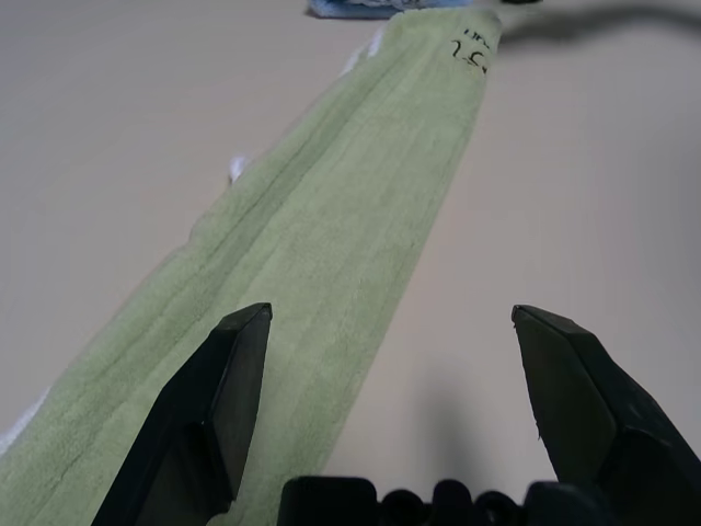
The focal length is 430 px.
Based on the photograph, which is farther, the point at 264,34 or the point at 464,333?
the point at 264,34

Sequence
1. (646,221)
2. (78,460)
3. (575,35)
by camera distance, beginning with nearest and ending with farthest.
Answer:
(78,460)
(646,221)
(575,35)

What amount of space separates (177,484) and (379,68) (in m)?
0.322

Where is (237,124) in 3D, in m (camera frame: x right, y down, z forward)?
(-0.081, -0.102, 0.311)

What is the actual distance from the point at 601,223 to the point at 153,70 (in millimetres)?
370

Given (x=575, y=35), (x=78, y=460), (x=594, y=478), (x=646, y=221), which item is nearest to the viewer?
(x=594, y=478)

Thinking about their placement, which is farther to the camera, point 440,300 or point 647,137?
point 647,137

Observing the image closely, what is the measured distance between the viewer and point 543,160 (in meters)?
0.279

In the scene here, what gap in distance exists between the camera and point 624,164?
274 mm

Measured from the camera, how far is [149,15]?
0.458 meters

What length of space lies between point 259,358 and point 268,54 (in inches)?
13.86

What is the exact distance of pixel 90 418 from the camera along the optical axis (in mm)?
167

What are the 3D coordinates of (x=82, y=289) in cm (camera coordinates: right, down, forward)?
(-13.7, 1.2, 22.0)

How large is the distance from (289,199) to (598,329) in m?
0.167

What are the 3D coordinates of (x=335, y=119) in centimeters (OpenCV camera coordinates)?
(-0.9, -9.7, 28.7)

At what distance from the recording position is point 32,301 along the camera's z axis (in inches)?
8.51

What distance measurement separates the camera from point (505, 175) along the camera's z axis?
0.886 ft

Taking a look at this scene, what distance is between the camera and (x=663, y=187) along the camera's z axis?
25.8cm

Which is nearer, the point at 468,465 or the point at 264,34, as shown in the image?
the point at 468,465

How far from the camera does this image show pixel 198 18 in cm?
44.7

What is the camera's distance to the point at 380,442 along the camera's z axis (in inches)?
6.67

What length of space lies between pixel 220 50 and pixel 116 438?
1.158 feet

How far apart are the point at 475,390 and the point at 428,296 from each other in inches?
2.02
